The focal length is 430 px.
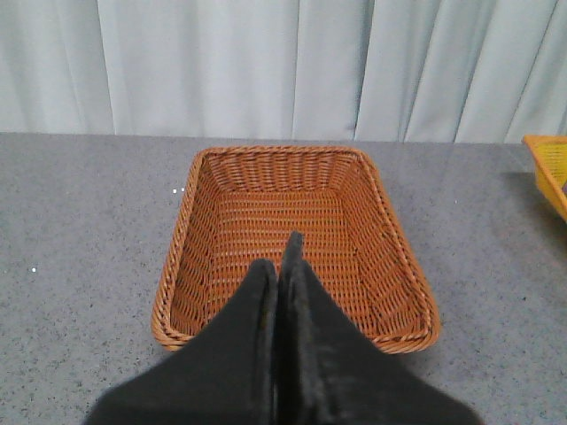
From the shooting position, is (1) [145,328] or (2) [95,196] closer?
(1) [145,328]

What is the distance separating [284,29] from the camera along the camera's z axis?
0.682 meters

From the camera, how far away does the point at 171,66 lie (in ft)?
2.347

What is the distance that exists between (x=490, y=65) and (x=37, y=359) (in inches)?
29.76

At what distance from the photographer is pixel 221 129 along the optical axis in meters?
0.787

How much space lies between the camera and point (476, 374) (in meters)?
0.406

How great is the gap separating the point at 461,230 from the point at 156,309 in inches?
16.21

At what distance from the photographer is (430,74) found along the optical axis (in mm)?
741

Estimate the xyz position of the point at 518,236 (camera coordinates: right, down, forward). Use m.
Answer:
(0.311, 0.058, 0.581)

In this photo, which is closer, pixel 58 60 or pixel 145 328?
pixel 145 328

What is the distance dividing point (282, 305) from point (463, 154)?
75.0 cm

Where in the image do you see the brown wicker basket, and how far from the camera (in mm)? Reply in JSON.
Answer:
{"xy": [394, 250], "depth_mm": 456}

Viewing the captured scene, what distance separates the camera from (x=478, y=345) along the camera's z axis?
43.3 cm

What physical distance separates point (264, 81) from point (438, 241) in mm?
380

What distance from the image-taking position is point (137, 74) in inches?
28.37

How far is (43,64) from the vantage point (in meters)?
0.709

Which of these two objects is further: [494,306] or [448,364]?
[494,306]

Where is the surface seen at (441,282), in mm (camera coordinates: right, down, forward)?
(181, 103, 503)
